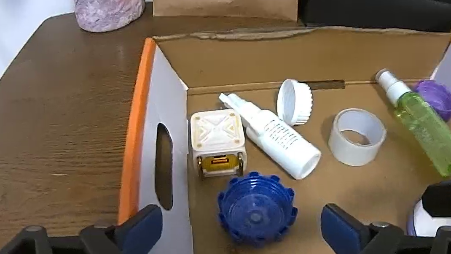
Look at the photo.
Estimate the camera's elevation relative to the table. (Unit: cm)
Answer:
It's 21.1 centimeters up.
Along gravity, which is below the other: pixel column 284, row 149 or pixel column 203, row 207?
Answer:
Pixel column 203, row 207 is lower.
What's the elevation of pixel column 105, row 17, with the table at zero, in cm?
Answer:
It's 2.4 centimeters up.
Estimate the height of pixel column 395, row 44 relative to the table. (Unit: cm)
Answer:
Its height is 5.4 centimeters.
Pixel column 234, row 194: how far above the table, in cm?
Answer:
It's 2.3 centimeters up.
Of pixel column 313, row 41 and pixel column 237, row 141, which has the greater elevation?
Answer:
It's pixel column 313, row 41.
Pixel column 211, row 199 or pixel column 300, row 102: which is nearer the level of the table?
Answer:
Pixel column 211, row 199 is lower.
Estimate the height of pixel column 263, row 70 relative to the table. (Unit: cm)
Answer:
It's 2.5 centimeters up.
